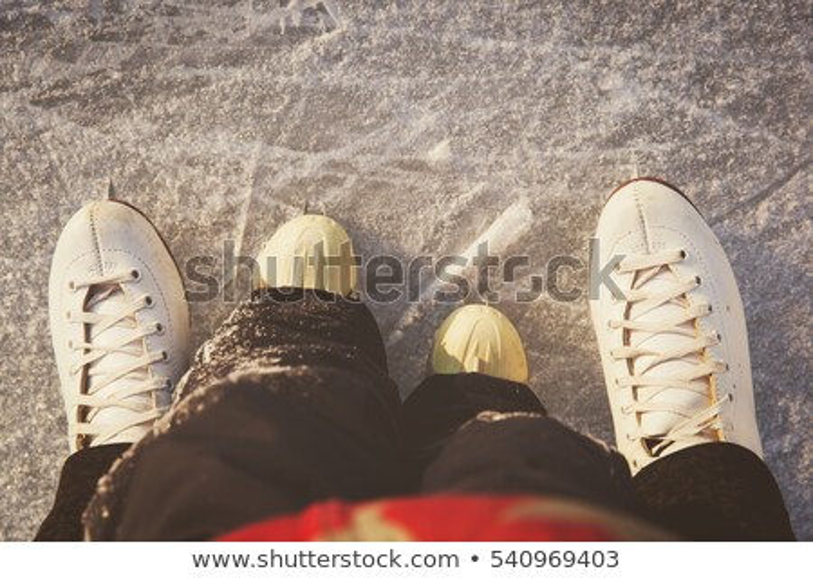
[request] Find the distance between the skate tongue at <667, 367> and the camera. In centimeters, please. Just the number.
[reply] 97
